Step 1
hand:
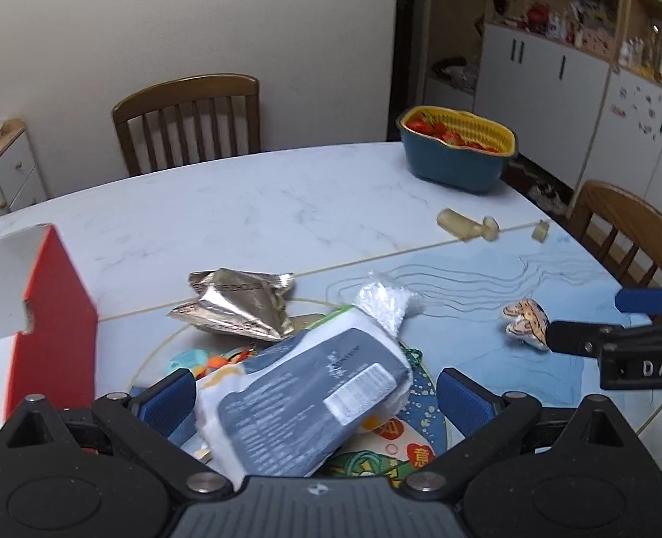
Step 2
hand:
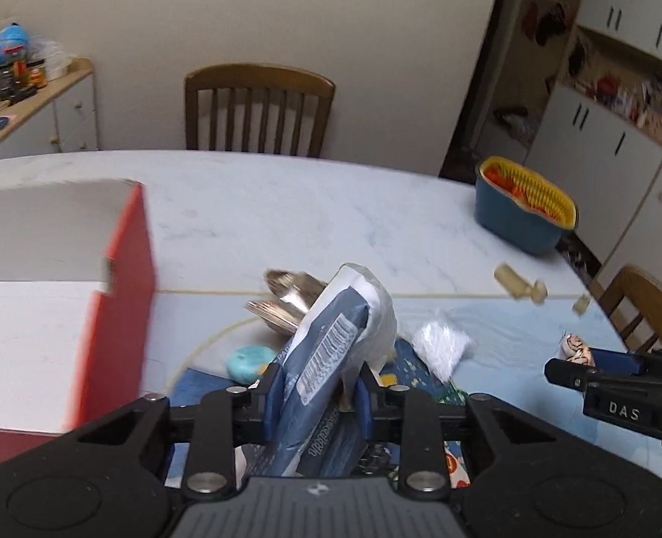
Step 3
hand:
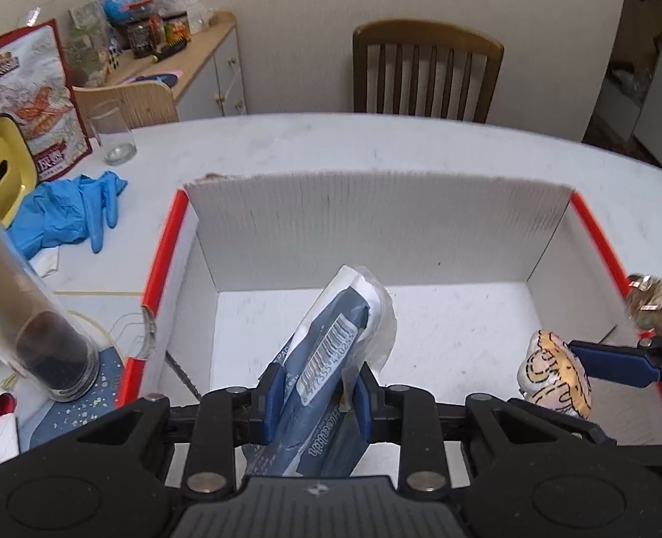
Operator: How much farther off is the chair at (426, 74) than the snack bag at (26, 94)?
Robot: 27.2 in
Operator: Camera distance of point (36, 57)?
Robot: 12.1 in
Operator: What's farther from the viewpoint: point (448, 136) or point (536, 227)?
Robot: Point (448, 136)
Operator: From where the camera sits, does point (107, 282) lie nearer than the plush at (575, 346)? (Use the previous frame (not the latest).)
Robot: Yes
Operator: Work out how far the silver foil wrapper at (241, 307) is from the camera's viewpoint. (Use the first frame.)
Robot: 10.9 in
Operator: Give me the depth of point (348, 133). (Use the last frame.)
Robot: 18.5 in
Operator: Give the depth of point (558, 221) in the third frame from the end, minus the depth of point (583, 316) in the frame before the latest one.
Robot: 56.9 in
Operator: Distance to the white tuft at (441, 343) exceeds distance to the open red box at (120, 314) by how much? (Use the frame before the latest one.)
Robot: 4.3 in
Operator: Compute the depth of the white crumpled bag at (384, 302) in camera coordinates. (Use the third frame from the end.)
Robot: 12.2 in
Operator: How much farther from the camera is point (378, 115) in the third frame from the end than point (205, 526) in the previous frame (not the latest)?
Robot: 51.3 in
